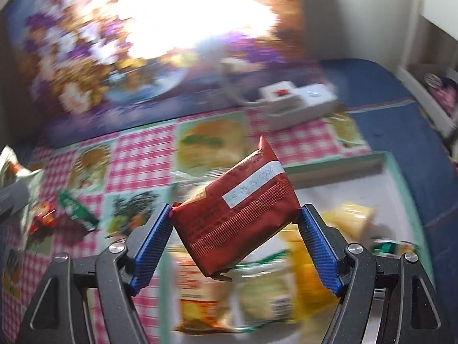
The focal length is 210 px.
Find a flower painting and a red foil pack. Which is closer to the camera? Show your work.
Flower painting: pixel (122, 34), depth ≈ 27.0 cm
Red foil pack: pixel (242, 208), depth ≈ 10.0 cm
Depths: 10.0 < 27.0
Closer: red foil pack
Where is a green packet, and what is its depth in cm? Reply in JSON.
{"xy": [75, 210], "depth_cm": 23.3}
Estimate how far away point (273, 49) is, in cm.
30.3
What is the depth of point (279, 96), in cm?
28.4
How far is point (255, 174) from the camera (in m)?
0.107
